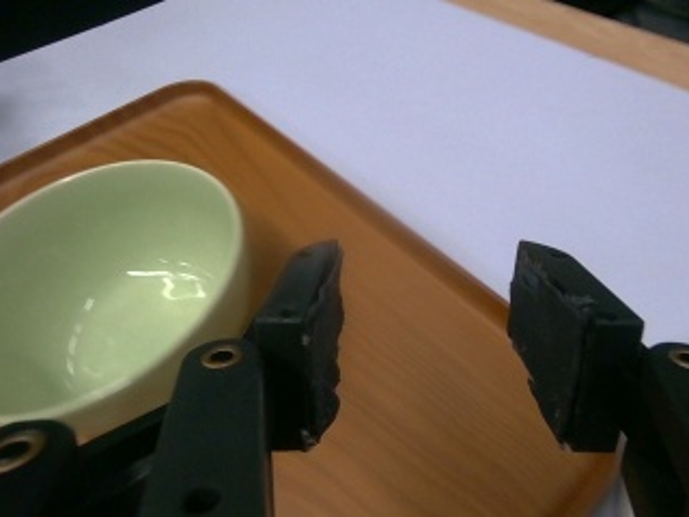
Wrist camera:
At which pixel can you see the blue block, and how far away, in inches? I can't see the blue block here.
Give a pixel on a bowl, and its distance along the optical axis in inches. (87, 291), 10 inches
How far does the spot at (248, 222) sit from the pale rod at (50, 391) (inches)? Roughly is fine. I don't see a pale rod.
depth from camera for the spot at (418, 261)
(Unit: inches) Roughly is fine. Estimated at 10 inches.
